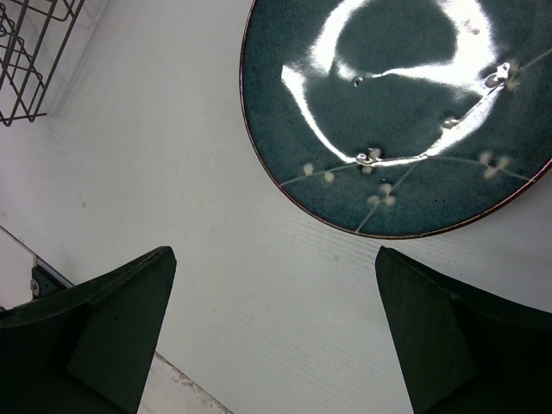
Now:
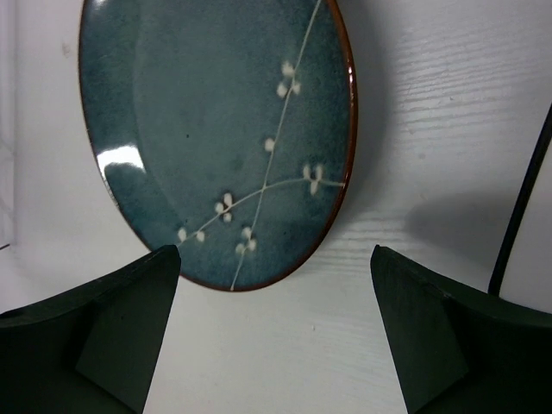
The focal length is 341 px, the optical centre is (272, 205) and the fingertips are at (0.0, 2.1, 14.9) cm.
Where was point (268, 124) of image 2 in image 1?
[459, 105]
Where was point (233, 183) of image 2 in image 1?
[389, 141]
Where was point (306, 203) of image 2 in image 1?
[474, 183]
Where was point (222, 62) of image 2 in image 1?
[436, 31]
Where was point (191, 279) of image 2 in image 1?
[309, 212]
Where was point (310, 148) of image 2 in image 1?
[499, 140]
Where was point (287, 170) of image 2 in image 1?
[460, 149]
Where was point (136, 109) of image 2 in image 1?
[309, 37]
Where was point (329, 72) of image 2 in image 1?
out of view
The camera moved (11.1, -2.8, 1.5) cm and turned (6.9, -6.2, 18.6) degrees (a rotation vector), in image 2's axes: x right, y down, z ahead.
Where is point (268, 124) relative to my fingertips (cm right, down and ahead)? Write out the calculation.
In image 1: (459, 105)
Lens distortion: small
Corrected for the turn = (459, 105) rotated by (-6.9, 6.2, -18.6) degrees = (464, 82)
Disparity in x = 464 - 268 = 196 px
Pixels from centre = 464 - 272 = 192 px
Depth = (focal length · move right - pixels from centre · move ahead) / disparity = (341 · 11.1 - 192 · 1.5) / 196 = (3785.1 - 288) / 196 = 3497.1 / 196 = 17.8 cm
Right of the camera = (x - centre x) · depth / focal length = (268 - 272) · 17.8 / 341 = -0.2 cm
Down from the camera = (y - centre y) · depth / focal length = (124 - 205) · 17.8 / 341 = -4.2 cm
From the fingertips = (right, down, depth) - fingertips = (-0.2, -4.2, 17.8) - (0.0, 2.1, 14.9) = (-0.2, -6.3, 2.9) cm
If I closed now, would that point be between the fingertips? no
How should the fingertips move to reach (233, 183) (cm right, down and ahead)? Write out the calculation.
In image 1: (389, 141)
Lens distortion: small
Corrected for the turn = (389, 141) rotated by (-6.9, 6.2, -18.6) degrees = (407, 140)
Disparity in x = 407 - 233 = 174 px
Pixels from centre = 407 - 272 = 135 px
Depth = (focal length · move right - pixels from centre · move ahead) / disparity = (341 · 11.1 - 135 · 1.5) / 174 = (3785.1 - 202.5) / 174 = 3582.6 / 174 = 20.6 cm
Right of the camera = (x - centre x) · depth / focal length = (233 - 272) · 20.6 / 341 = -2.4 cm
Down from the camera = (y - centre y) · depth / focal length = (183 - 205) · 20.6 / 341 = -1.3 cm
From the fingertips = (right, down, depth) - fingertips = (-2.4, -1.3, 20.6) - (0.0, 2.1, 14.9) = (-2.4, -3.4, 5.7) cm
If I closed now, would that point be between the fingertips? no
